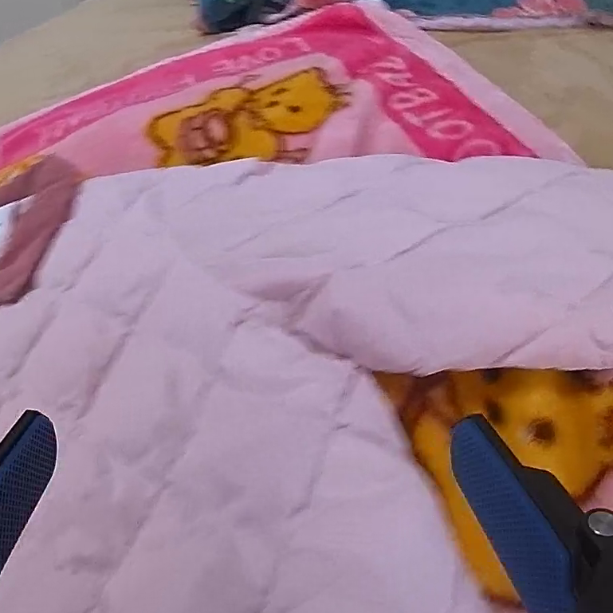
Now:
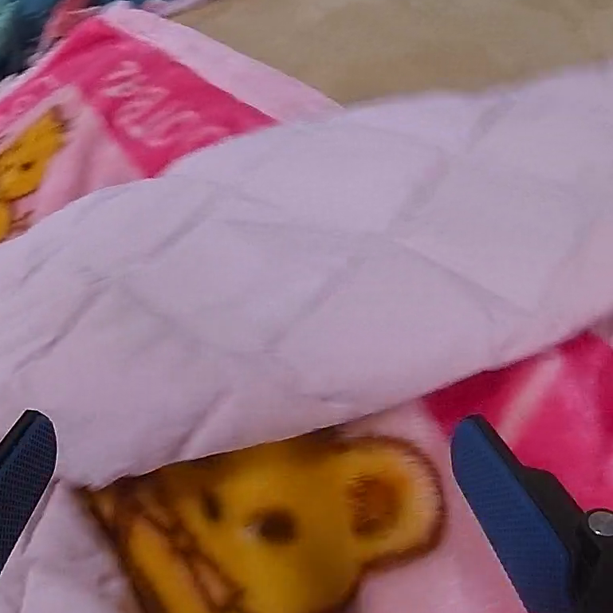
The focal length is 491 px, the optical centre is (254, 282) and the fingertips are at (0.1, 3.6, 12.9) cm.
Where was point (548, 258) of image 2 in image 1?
out of view
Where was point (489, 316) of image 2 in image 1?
out of view
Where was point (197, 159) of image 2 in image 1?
[482, 161]
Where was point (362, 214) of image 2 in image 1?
out of view
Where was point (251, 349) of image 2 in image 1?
[557, 304]
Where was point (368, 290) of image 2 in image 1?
out of view
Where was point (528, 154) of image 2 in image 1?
out of view
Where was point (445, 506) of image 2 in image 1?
out of view
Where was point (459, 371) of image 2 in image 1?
out of view
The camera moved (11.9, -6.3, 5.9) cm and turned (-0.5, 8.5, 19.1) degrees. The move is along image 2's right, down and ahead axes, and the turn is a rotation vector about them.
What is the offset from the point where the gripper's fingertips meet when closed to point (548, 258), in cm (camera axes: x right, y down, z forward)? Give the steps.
Match in image 1: out of view, so can't triangulate
Depth ≈ 16.7 cm
Right of the camera ≈ 11.5 cm
Down from the camera ≈ -0.9 cm
Offset = (right, down, depth) - fingertips = (11.5, -0.9, 16.7) - (0.1, 3.6, 12.9) = (11.4, -4.5, 3.8) cm
Between the fingers? no
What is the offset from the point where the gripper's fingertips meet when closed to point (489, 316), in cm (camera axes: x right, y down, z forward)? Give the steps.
Match in image 1: out of view, so can't triangulate
Depth ≈ 16.2 cm
Right of the camera ≈ 8.5 cm
Down from the camera ≈ 1.2 cm
Offset = (right, down, depth) - fingertips = (8.5, 1.2, 16.2) - (0.1, 3.6, 12.9) = (8.4, -2.4, 3.3) cm
Between the fingers? no
